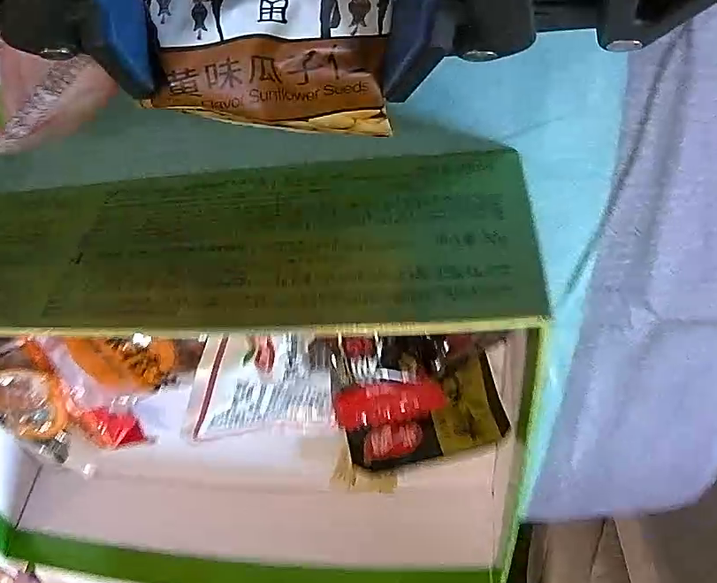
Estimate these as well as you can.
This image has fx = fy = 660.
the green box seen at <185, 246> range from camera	176 mm
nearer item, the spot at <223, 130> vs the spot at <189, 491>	the spot at <223, 130>
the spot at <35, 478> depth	357 mm
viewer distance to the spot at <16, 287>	173 mm
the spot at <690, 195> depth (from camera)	196 mm
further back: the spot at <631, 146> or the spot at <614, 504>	the spot at <614, 504>
